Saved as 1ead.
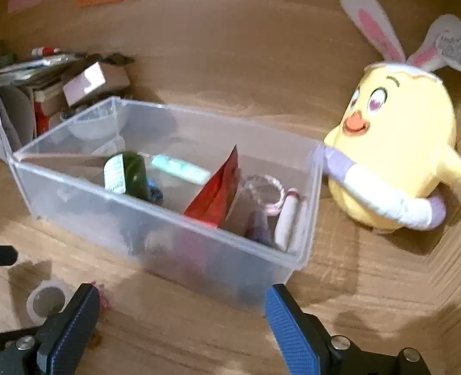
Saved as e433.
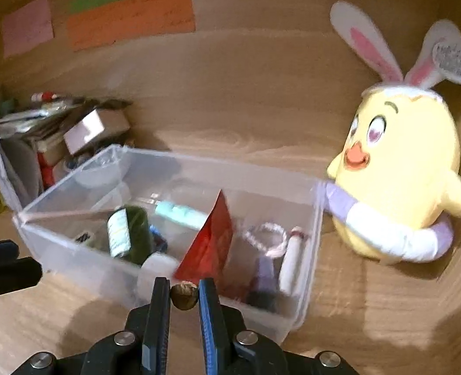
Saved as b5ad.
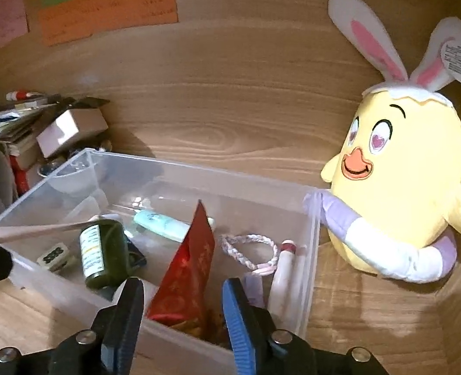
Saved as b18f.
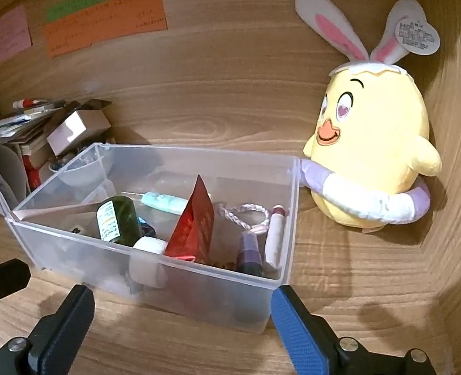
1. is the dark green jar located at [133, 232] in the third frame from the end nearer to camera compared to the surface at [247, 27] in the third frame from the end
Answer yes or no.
yes
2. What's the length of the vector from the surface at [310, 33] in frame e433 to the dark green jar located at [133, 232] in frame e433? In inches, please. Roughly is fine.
Looks like 12 inches.
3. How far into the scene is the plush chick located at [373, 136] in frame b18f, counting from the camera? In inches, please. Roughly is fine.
The camera is 8 inches from the plush chick located at [373, 136] in frame b18f.
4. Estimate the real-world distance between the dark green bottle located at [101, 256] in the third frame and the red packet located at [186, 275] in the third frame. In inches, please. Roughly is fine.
I'd say 3 inches.
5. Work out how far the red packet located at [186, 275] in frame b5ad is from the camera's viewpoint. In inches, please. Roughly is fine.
Roughly 7 inches from the viewpoint.
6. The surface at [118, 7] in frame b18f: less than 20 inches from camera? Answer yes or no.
yes
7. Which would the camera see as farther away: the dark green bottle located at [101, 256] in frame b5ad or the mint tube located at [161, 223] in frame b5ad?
I'd go with the mint tube.
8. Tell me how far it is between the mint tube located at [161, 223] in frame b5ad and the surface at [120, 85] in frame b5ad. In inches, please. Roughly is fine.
approx 8 inches
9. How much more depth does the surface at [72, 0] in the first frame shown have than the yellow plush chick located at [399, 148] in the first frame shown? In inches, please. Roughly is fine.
About 4 inches further away.
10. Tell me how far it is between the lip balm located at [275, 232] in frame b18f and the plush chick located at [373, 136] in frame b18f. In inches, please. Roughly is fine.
It comes to 5 inches.
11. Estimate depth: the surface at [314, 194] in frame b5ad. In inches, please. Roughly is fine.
Depth: 9 inches.
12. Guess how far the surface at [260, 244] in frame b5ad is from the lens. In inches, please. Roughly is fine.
It's roughly 11 inches from the lens.
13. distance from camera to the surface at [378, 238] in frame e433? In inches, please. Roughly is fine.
It's about 7 inches away.
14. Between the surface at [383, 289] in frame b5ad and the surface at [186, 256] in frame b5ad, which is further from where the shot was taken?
That would be the surface at [383, 289] in frame b5ad.
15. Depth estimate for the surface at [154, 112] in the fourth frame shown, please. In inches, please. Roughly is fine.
Maybe 15 inches.
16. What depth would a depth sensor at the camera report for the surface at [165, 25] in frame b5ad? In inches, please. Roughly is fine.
Somewhere near 11 inches.
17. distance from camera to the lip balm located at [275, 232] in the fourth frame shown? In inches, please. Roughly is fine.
Looks like 10 inches.
